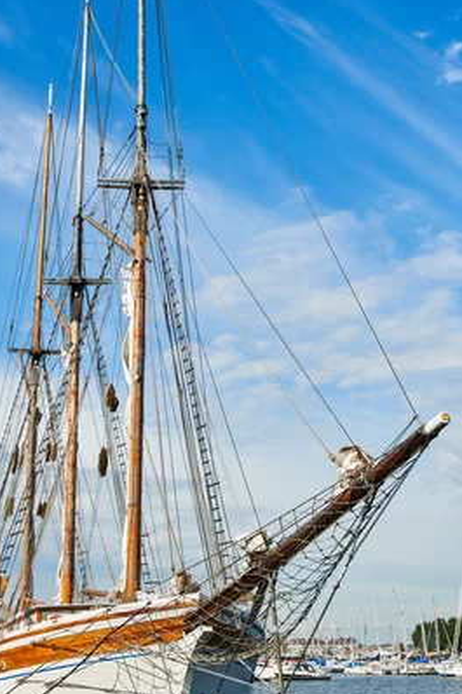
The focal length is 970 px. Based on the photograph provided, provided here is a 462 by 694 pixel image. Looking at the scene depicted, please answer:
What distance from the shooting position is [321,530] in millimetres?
21080

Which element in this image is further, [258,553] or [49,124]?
[49,124]

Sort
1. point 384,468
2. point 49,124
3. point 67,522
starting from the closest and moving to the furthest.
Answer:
1. point 384,468
2. point 67,522
3. point 49,124

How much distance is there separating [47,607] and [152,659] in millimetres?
4964

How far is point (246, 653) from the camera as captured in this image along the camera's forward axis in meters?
22.5

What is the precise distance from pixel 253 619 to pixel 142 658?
265 centimetres

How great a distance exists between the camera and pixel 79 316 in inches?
1420

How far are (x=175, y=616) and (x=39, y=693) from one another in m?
4.47

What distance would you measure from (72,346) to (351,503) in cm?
1624

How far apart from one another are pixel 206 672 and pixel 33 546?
18102 mm

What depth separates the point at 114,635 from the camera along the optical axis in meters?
22.0

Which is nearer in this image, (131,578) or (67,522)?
(131,578)

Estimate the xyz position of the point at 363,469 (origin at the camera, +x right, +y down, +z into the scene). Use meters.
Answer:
(2.75, 2.56, 20.23)

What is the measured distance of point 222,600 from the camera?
71.0ft

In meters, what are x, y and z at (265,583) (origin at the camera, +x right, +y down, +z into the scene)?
(0.78, 5.30, 21.87)

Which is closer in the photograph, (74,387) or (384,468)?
(384,468)

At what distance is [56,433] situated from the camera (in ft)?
130

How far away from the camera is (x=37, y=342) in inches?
1704

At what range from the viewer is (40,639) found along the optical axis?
23.6 m

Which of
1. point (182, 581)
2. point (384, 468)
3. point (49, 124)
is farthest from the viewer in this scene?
point (49, 124)

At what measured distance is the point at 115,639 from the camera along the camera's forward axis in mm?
22058

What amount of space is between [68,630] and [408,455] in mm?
9126

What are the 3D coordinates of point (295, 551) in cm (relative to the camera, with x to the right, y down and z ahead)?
(141, 449, 2136)
